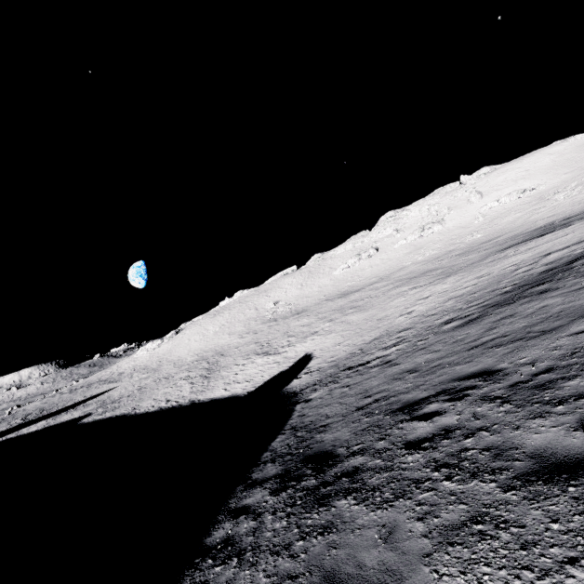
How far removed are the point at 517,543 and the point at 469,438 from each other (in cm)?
215

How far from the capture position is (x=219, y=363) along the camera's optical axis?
1784 inches

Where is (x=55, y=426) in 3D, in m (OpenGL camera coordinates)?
(-35.92, -20.46, -44.77)

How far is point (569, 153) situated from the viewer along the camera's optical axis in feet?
197

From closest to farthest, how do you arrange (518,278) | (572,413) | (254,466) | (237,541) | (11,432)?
1. (572,413)
2. (237,541)
3. (254,466)
4. (518,278)
5. (11,432)

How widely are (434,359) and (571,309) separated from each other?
161 inches

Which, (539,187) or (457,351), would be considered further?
(539,187)

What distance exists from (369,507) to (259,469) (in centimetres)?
473

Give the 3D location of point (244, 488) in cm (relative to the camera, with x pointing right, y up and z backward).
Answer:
(-113, -465, -698)

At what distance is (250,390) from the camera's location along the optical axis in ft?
97.6

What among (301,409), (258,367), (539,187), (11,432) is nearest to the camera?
(301,409)

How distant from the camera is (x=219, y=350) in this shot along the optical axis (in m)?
55.7

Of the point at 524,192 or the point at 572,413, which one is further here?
the point at 524,192

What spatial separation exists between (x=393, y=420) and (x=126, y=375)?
7429 cm

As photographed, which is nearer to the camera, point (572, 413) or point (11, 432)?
point (572, 413)

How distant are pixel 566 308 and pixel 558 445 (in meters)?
7.27

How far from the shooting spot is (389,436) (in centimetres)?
602

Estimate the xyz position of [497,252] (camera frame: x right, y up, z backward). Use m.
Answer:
(21.94, 4.18, -32.02)

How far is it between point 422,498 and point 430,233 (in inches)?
2820

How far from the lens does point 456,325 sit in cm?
1461

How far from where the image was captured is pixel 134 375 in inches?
2562

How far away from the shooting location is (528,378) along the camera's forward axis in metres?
5.70

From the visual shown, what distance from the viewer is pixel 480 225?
5749cm
